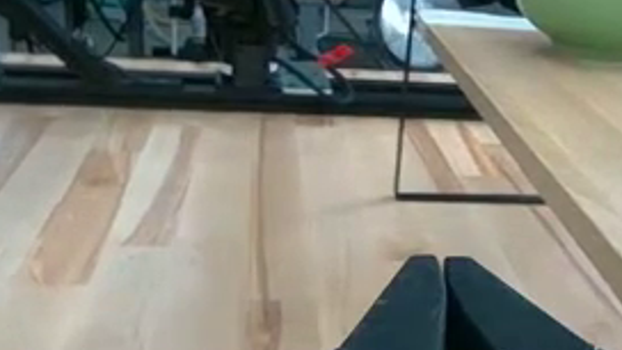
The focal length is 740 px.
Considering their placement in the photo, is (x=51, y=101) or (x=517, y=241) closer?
(x=517, y=241)

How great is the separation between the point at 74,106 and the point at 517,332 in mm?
716

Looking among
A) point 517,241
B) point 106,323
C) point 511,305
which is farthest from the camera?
point 517,241

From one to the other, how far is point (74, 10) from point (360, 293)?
146.6 cm

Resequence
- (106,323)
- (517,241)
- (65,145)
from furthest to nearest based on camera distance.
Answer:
(65,145) > (517,241) > (106,323)

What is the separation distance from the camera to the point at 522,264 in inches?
19.41

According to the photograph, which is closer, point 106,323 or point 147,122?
point 106,323

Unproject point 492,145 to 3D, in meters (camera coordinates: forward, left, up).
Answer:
(0.700, -0.176, 0.029)

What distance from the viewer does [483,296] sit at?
8.9cm

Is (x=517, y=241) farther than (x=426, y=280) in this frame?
Yes

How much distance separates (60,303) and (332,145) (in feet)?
1.029

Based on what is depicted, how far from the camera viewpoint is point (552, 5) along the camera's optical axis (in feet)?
1.336

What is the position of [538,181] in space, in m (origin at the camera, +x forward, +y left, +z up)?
(0.256, -0.081, -0.002)

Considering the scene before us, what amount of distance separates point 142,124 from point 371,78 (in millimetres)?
251

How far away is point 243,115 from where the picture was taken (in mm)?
741

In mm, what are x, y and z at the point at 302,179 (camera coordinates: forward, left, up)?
(606, 5, -4)

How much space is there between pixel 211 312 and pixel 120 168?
22.0 centimetres

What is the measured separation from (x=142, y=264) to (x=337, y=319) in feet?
0.428

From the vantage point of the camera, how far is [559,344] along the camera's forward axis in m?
0.075

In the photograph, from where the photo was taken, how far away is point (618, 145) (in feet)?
0.911

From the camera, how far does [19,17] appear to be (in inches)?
28.70

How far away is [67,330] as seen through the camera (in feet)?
1.333

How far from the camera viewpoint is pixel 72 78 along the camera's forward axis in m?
0.768
